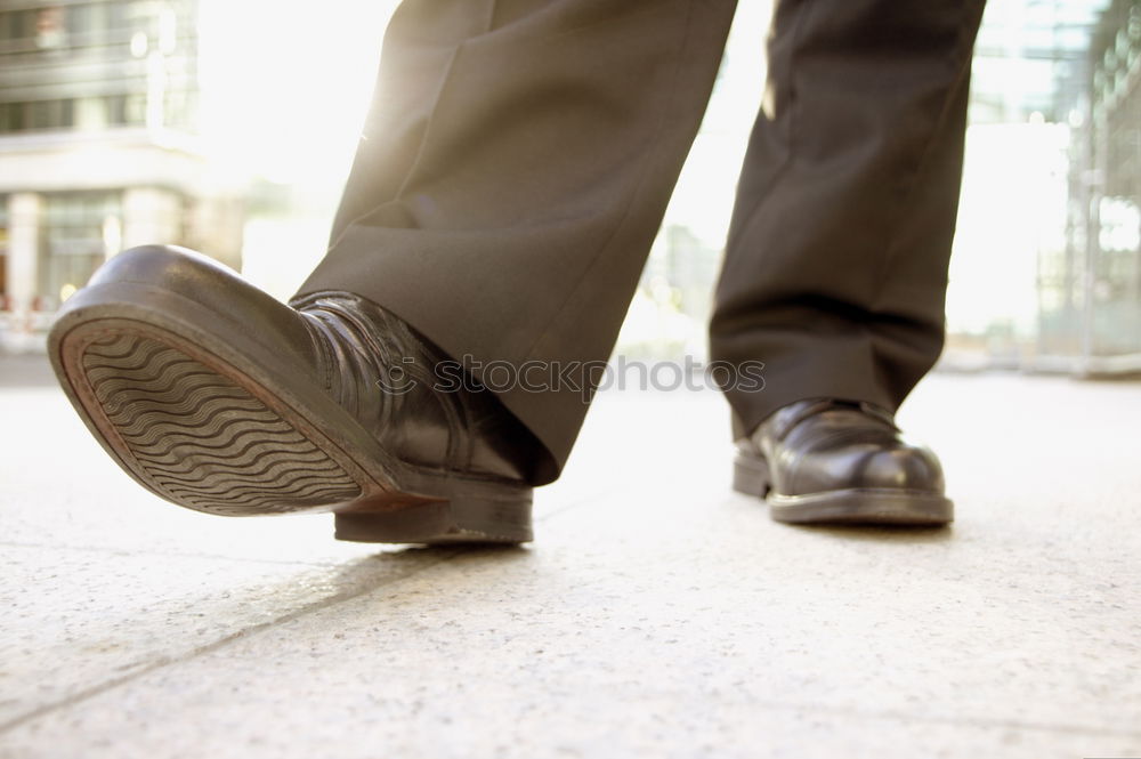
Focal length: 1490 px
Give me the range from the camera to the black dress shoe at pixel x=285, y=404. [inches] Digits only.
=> 28.3
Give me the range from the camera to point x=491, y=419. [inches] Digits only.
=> 34.9
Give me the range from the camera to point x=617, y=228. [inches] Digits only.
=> 35.2
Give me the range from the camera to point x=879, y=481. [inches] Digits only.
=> 39.8
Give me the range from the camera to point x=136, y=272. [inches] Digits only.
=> 27.5
